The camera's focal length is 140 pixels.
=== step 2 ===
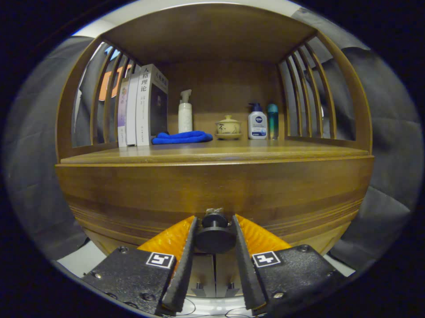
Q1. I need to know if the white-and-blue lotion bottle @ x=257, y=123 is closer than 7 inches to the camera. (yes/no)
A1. No

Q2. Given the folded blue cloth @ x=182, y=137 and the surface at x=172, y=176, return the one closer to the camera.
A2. surface at x=172, y=176

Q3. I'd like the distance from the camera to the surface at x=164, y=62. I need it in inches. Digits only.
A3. 15.3

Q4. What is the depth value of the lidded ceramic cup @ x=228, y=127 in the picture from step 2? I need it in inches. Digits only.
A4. 15.2

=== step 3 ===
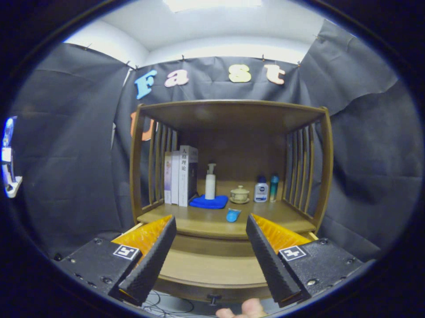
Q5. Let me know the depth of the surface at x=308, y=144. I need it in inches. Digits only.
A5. 17.1

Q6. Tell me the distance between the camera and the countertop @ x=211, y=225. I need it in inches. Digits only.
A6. 14.0

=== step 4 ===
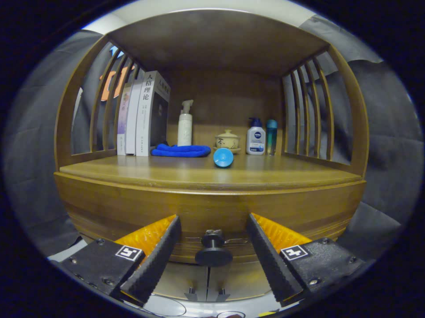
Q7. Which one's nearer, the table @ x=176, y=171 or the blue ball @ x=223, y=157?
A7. table

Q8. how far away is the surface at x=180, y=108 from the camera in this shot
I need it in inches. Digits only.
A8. 17.6

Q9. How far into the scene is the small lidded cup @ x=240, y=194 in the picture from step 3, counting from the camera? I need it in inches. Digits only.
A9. 22.0

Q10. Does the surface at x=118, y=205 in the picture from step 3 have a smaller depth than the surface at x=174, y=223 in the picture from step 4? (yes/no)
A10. No

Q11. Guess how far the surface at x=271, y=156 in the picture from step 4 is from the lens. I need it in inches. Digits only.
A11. 15.7

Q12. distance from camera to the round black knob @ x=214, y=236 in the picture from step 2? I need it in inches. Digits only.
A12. 3.9

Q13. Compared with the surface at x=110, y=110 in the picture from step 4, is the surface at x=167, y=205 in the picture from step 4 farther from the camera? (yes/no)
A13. No

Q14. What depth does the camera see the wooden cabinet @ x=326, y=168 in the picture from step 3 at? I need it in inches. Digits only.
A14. 11.8

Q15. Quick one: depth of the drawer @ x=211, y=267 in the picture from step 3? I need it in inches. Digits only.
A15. 10.7

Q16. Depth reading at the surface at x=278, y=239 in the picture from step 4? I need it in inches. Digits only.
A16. 3.3

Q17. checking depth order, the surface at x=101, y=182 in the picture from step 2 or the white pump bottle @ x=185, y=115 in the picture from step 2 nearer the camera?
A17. surface at x=101, y=182 in the picture from step 2

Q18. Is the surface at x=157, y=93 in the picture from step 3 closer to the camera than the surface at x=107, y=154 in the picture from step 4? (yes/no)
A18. No

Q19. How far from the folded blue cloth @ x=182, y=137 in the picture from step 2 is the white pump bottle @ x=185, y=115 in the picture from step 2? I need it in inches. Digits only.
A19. 4.6

